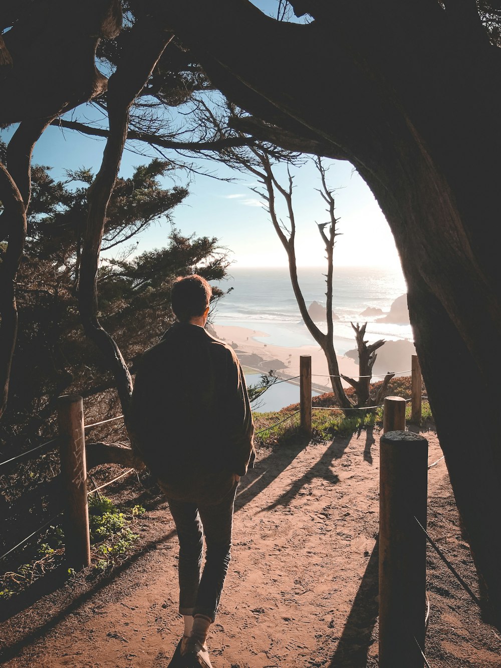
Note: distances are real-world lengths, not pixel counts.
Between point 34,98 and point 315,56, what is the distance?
67.4 inches

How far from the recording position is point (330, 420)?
7523 mm

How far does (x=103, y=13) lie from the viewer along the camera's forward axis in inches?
87.8

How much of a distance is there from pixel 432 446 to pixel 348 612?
400cm

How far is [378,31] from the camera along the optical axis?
132 centimetres

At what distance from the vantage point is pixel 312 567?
10.5ft

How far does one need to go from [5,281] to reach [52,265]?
98.5 inches

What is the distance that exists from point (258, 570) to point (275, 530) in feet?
2.12

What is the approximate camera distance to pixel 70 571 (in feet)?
10.0

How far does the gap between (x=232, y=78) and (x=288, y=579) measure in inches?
131

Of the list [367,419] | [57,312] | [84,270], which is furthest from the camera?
[367,419]

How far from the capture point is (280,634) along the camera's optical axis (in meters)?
2.48

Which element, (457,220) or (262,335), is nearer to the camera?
(457,220)

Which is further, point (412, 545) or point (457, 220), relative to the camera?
point (412, 545)

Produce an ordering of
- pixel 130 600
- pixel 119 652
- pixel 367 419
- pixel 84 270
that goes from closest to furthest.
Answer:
pixel 119 652 → pixel 130 600 → pixel 84 270 → pixel 367 419

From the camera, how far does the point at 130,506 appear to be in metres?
4.31

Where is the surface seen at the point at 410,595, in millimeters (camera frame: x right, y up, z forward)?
(649, -1061, 1608)

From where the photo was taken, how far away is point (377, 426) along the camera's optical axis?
7.15 meters

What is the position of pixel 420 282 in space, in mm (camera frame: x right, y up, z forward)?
(680, 205, 1586)

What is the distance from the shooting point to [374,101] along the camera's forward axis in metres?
1.49

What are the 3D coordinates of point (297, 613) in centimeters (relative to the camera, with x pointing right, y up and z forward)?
(32, -188, 267)

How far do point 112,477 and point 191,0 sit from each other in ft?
16.8

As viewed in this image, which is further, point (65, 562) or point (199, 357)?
point (65, 562)
